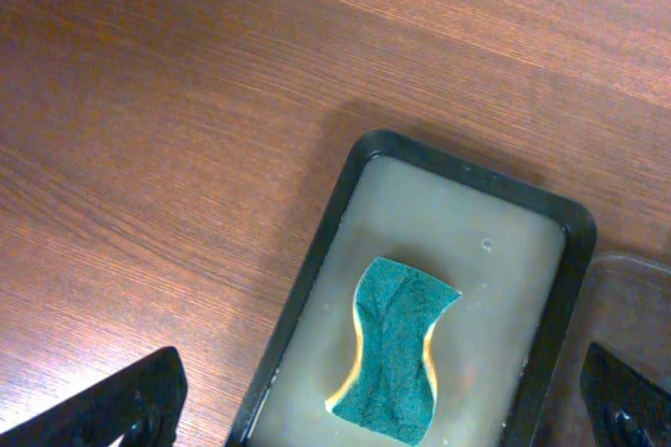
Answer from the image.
**Give the along-axis distance from the fingertip plane to the narrow dark tray at [380, 143]. Use mm.**
242

**I need the distance between the fingertips and the brown tray at [651, 308]. Use mm.**
306

**Which way is the narrow dark tray at [380, 143] from the fingertips, left or right, and how far? Use mm. Use signs: + is right.**
-4

